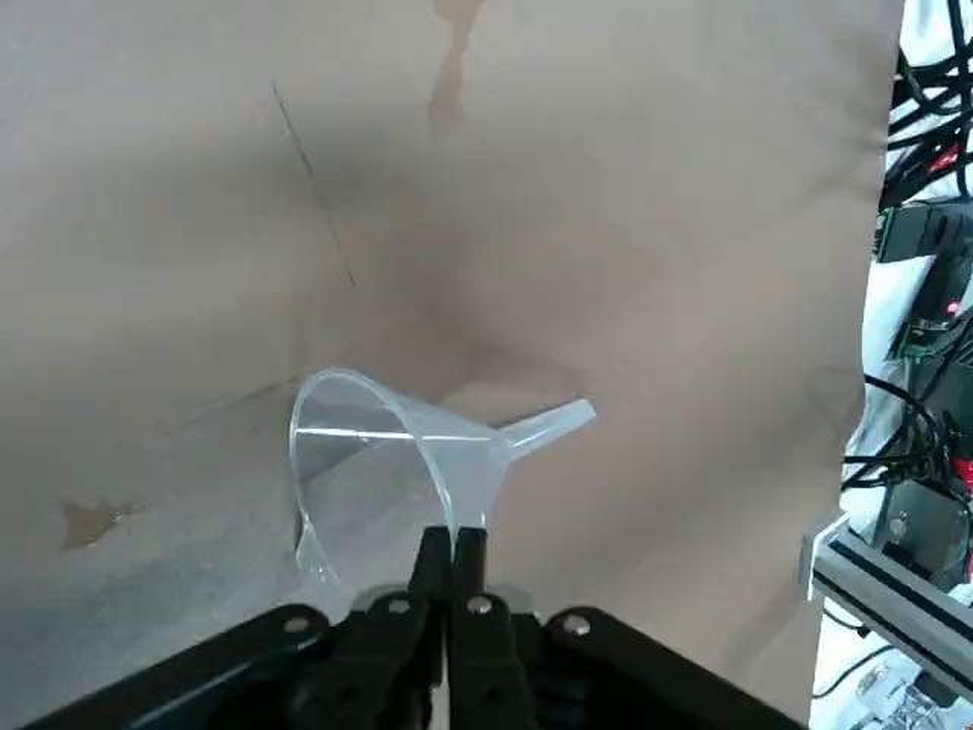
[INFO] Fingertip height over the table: 8.5 centimeters.
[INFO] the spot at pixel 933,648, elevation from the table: 9.6 centimeters.
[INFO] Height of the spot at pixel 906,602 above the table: 6.9 centimeters.
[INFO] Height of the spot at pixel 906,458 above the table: 1.9 centimeters.
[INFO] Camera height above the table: 19.3 centimeters.
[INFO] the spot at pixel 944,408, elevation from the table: 2.6 centimeters.
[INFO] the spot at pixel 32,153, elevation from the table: 0.0 centimeters.
